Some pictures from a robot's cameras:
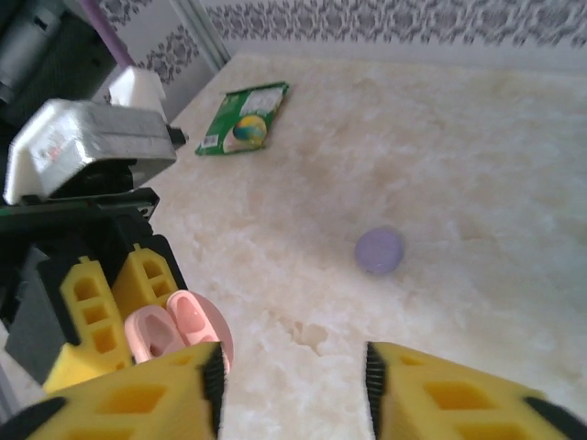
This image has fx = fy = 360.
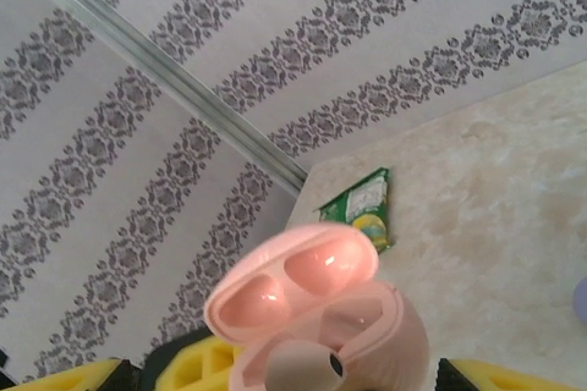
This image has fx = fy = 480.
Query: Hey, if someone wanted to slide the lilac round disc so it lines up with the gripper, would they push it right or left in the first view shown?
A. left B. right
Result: A. left
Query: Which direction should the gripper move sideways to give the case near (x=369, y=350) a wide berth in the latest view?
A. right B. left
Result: B. left
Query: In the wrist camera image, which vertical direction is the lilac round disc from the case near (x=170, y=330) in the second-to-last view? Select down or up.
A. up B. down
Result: A. up
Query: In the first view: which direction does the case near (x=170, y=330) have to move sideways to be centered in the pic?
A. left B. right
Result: B. right
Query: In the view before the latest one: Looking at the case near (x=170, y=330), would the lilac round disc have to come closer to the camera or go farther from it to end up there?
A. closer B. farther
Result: A. closer
